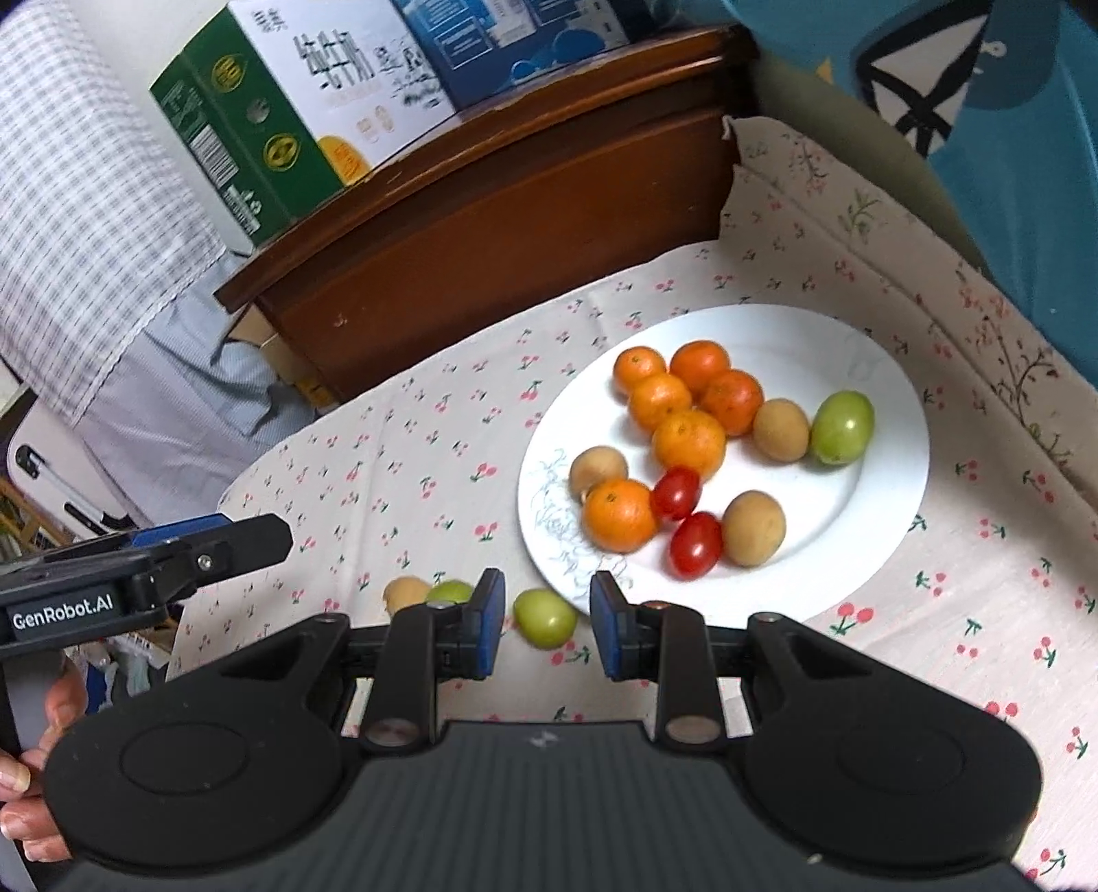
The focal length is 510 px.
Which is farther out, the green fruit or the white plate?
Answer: the green fruit
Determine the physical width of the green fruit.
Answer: 3.0 cm
